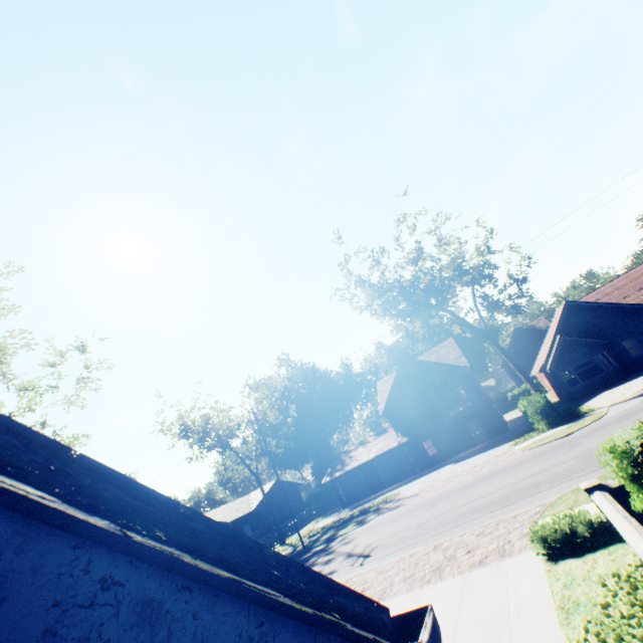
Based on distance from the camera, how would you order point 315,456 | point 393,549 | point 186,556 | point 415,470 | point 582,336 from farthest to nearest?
point 315,456 > point 415,470 > point 582,336 > point 393,549 > point 186,556

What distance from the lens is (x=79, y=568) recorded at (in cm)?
78

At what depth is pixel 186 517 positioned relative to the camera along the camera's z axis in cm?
97

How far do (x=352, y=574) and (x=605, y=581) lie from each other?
10680mm

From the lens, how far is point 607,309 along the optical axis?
29141 mm

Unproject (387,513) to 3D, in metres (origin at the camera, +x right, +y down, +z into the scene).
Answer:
(4.61, 13.46, 22.50)

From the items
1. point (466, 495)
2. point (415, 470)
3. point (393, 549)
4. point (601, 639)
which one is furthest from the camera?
point (415, 470)

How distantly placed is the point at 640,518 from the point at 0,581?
1170 cm

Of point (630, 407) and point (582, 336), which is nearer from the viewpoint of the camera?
point (630, 407)

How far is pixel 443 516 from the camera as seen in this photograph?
15484 millimetres

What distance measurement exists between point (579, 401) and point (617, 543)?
24.9 meters

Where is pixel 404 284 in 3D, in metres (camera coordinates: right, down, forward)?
(7.75, -3.43, 30.05)

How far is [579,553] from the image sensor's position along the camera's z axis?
7.65m

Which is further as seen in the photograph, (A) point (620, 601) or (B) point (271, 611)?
(A) point (620, 601)

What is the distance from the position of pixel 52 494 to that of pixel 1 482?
4.0 inches

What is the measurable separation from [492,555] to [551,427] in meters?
16.5

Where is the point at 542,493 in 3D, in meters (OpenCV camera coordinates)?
(8.32, 6.50, 12.12)

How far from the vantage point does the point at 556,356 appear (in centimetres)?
2895

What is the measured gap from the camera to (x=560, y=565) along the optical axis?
7574 mm

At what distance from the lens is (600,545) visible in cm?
754

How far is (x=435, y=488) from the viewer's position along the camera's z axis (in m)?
22.2

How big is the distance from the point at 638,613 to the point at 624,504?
11.2ft

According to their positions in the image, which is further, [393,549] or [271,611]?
[393,549]
